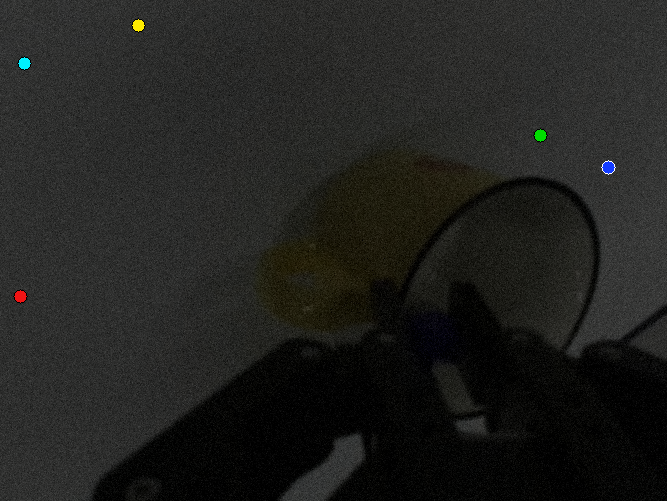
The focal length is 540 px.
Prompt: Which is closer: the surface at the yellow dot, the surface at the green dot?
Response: the surface at the yellow dot

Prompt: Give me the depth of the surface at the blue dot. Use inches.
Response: 11.6in

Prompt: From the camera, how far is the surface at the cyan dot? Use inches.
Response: 8.2in

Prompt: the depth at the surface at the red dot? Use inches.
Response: 9.7in

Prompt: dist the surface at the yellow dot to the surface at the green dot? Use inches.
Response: 7.7in

